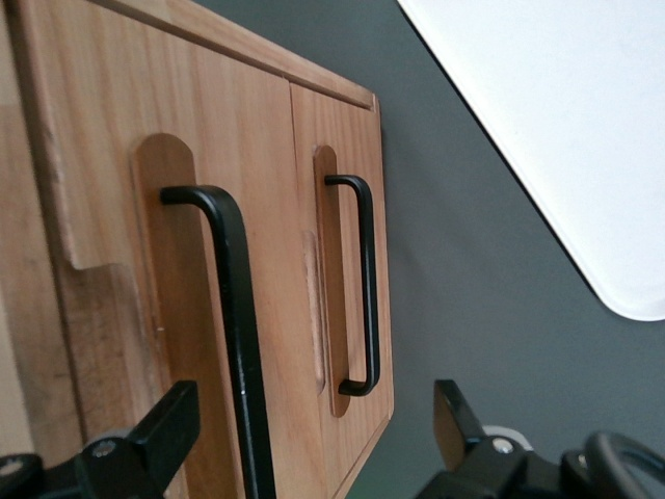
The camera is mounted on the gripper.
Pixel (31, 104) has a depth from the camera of 12.2cm.
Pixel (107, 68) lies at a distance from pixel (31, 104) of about 3.1cm.
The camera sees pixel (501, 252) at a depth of 36.8cm.
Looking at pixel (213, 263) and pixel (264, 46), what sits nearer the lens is pixel (213, 263).
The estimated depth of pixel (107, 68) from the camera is 14.2cm.
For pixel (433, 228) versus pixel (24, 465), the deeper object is pixel (433, 228).
